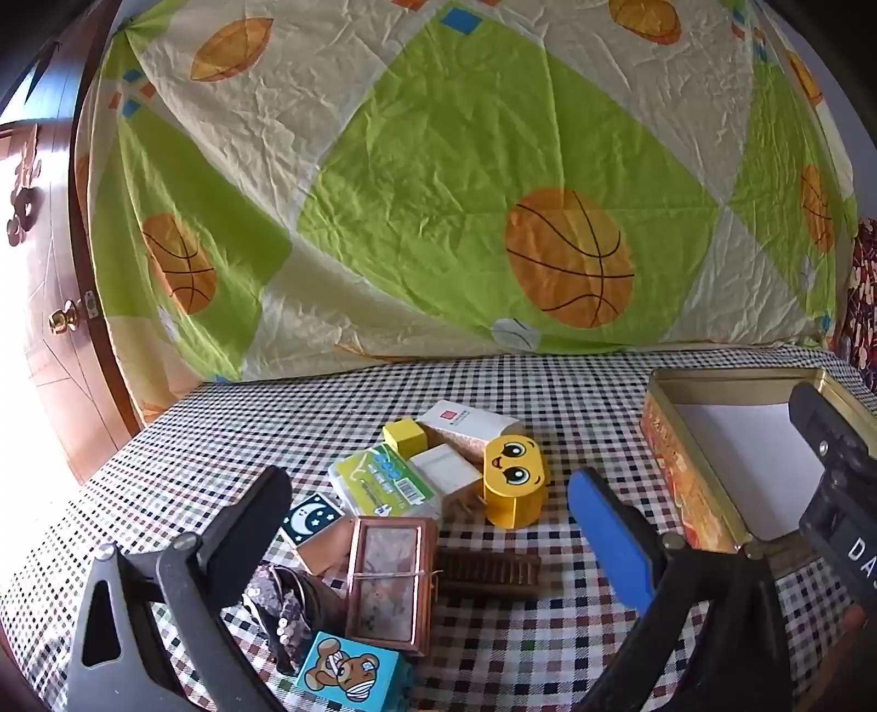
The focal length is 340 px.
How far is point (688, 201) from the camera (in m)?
0.272
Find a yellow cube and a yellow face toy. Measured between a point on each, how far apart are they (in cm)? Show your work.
Yellow cube: pixel (403, 436), depth ≈ 24.8 cm
Yellow face toy: pixel (516, 475), depth ≈ 19.4 cm
Gap in the image plane ≈ 7.4 cm
Depth gap = 24.8 − 19.4 = 5.4 cm
Distance = √(gap in the image plane² + depth gap²) = √(7.4² + 5.4²) = 9.2 cm
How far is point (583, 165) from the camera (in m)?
0.279
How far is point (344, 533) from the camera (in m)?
0.177
